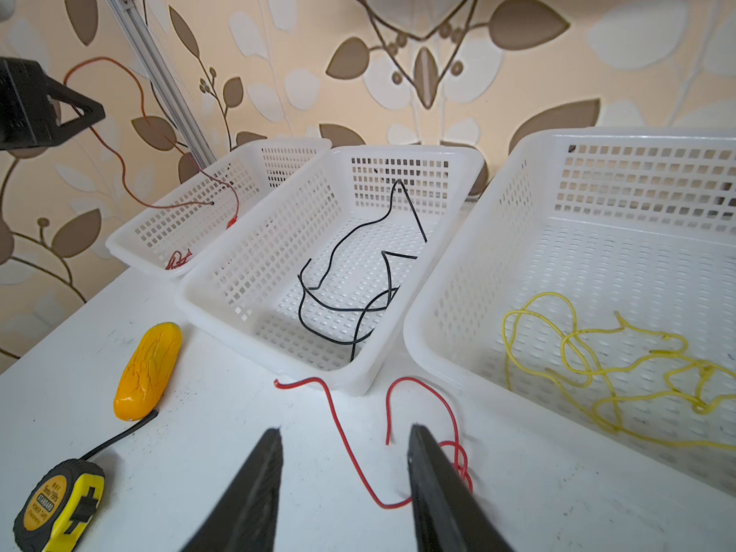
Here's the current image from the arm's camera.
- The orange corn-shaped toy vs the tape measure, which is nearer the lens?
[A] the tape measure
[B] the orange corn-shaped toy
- A
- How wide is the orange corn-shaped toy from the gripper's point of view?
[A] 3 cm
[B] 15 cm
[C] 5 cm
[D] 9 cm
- C
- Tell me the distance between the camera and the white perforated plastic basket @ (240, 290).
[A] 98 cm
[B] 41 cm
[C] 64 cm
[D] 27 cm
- B
